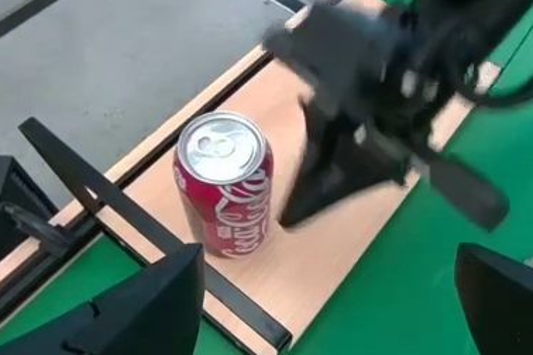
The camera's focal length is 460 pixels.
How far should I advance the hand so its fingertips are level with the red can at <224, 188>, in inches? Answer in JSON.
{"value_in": 6.9}

